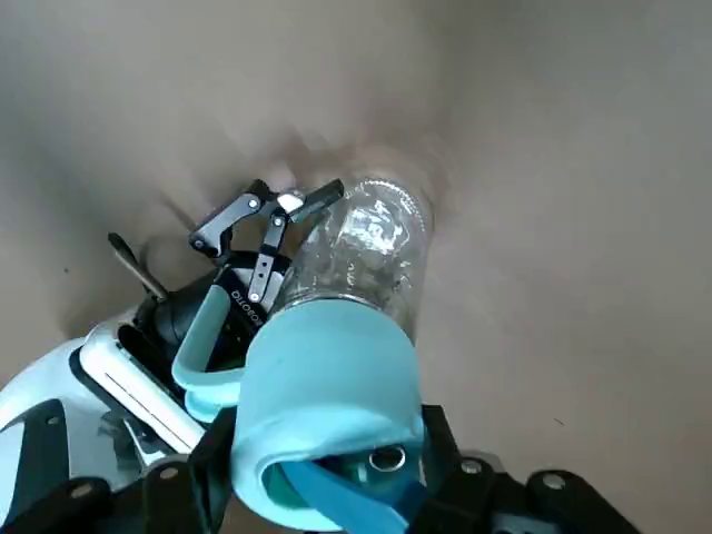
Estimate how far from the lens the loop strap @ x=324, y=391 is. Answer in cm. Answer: 12.1 cm
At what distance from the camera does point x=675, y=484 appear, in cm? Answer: 36.9 cm
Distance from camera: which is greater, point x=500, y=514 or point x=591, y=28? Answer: point x=591, y=28
